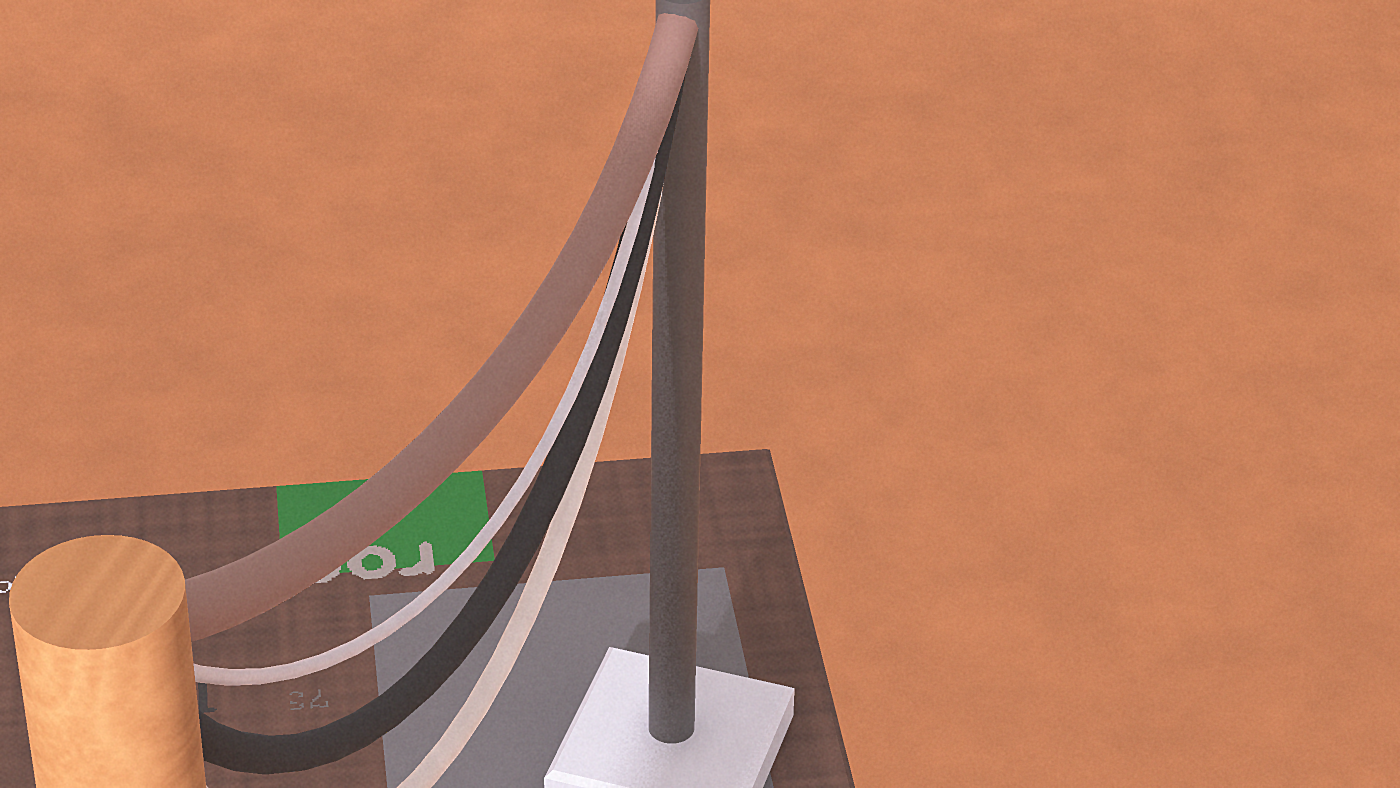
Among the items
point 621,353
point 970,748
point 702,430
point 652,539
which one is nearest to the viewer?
point 621,353

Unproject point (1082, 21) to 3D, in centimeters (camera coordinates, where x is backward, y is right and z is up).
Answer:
(-250.1, 28.9, 28.1)

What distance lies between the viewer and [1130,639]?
6.398ft

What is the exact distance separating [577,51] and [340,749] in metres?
1.83

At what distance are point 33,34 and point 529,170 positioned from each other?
0.41m

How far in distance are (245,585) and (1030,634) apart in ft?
4.58

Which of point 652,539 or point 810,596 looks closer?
point 652,539

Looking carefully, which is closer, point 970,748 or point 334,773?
point 334,773

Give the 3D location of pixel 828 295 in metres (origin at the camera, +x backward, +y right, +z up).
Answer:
(-2.217, 0.086, 0.066)

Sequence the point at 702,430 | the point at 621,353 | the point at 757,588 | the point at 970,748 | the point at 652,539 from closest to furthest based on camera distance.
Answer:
the point at 621,353
the point at 652,539
the point at 757,588
the point at 970,748
the point at 702,430

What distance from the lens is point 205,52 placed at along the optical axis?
8.024ft

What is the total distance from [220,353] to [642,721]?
48.43 inches

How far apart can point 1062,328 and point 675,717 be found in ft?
4.17

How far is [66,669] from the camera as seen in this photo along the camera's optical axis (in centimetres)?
52.5

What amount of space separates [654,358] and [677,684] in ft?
0.38

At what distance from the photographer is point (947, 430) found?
2.10 metres

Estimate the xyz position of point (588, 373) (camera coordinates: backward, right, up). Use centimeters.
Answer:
(-80.0, -2.7, 0.5)

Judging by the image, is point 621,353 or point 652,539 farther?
point 652,539

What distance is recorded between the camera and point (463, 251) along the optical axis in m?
2.25

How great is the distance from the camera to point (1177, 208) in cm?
230.6

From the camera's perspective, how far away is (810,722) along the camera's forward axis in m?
0.99

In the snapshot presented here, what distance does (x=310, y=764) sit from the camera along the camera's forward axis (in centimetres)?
64.3

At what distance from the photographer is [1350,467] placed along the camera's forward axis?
208.1cm
